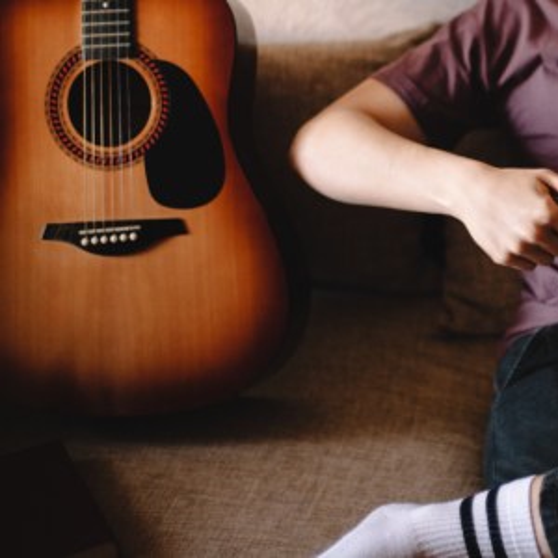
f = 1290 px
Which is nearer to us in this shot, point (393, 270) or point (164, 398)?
point (164, 398)
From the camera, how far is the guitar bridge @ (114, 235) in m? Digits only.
1.60
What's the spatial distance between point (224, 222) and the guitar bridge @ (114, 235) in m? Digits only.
0.14
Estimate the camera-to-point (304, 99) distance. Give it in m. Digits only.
1.82
